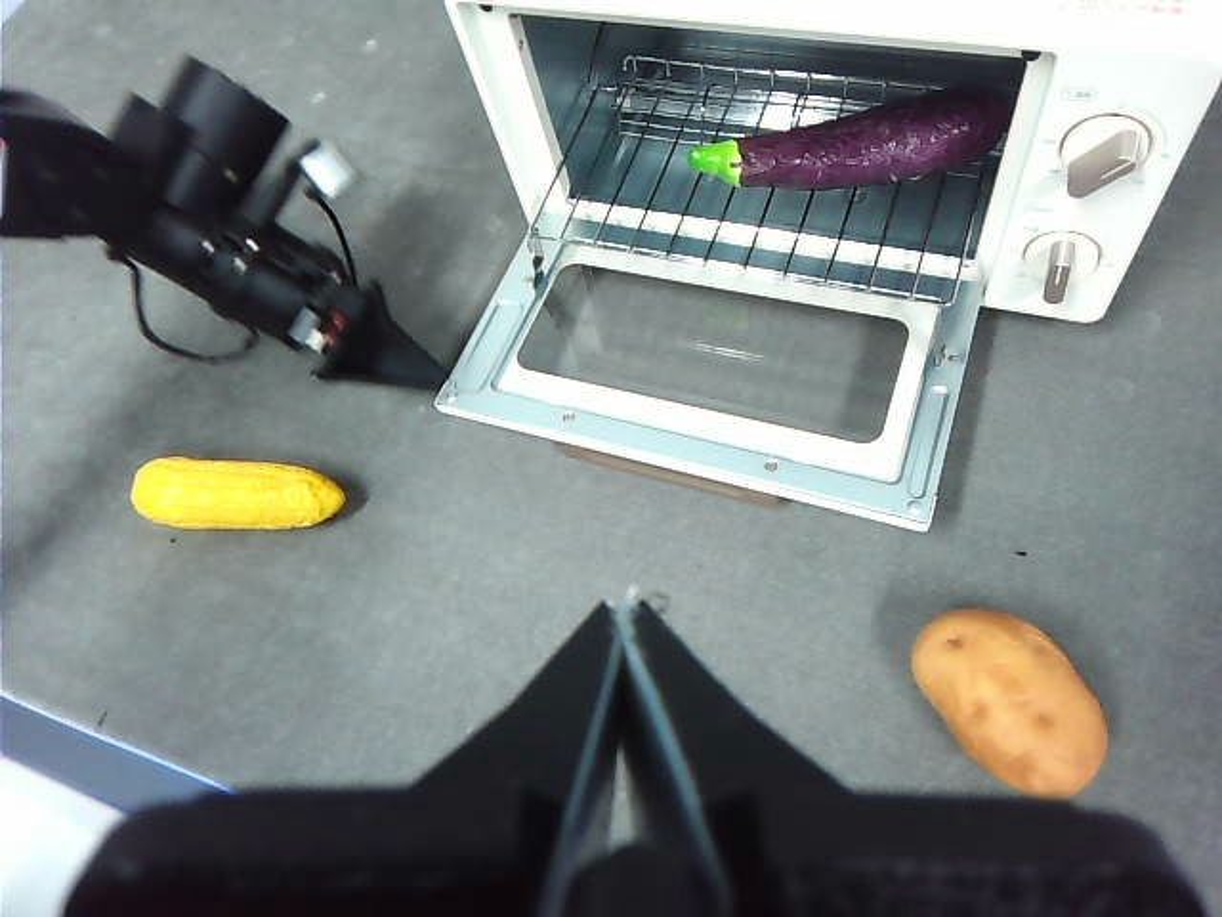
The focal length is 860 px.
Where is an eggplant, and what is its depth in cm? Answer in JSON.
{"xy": [909, 138], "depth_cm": 46.2}
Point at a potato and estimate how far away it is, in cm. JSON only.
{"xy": [1003, 686], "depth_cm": 38.3}
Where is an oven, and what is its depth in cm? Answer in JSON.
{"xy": [757, 339], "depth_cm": 55.9}
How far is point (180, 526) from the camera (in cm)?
53.4
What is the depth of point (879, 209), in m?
0.505
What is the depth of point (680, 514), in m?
0.510
